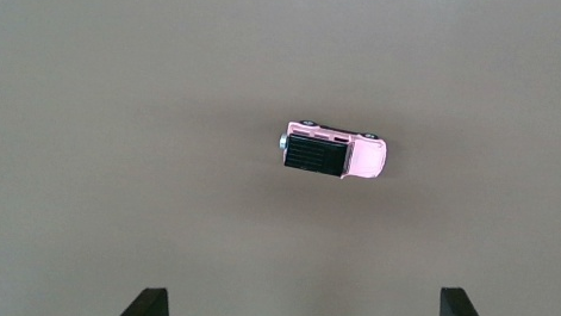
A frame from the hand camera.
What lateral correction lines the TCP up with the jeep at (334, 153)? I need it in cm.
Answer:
0.9 to the right
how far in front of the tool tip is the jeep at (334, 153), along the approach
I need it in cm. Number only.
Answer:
38.1
